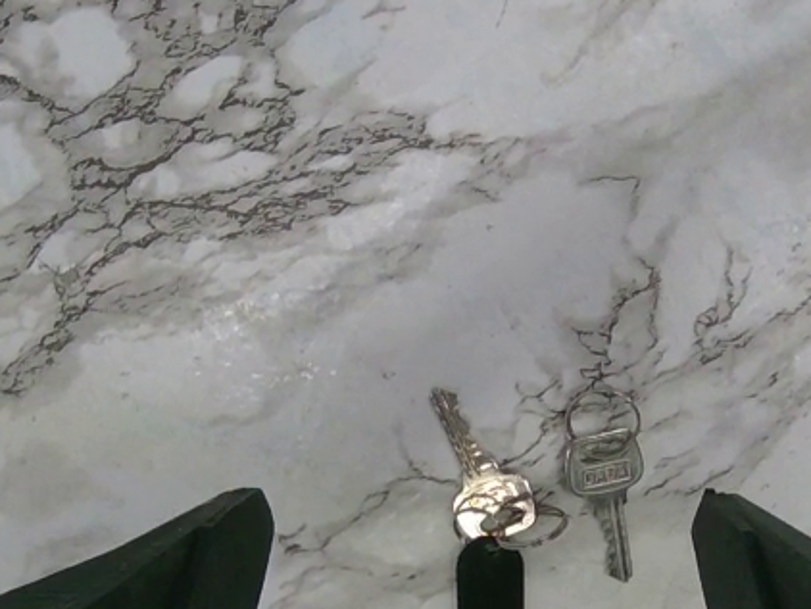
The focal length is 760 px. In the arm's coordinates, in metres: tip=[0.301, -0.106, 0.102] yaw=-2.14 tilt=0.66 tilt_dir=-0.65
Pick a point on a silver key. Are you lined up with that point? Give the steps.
Silver key: pixel (494, 502)
Spot straight below the gripper: (475, 415)
Error right in the picture ≈ 0.005 m
Error up in the picture ≈ -0.029 m
Picture right, in the arm's axes = (cos(yaw), sin(yaw)) = (cos(-2.14), sin(-2.14)) = (-0.539, -0.842)
Picture up, in the arm's axes = (-sin(yaw), cos(yaw)) = (0.842, -0.539)
Move = error right × picture right + error up × picture up = 0.005 × (-0.539, -0.842) + (-0.029) × (0.842, -0.539) = (-0.027, 0.011) m
Target = tip + move = (0.301, -0.106) + (-0.027, 0.011) = (0.274, -0.095) m
Distance to move = √((-0.027)² + 0.011²) = 0.029 m
Lined up (within 0.02 m)? 0.029 ≥ 0.02, so no
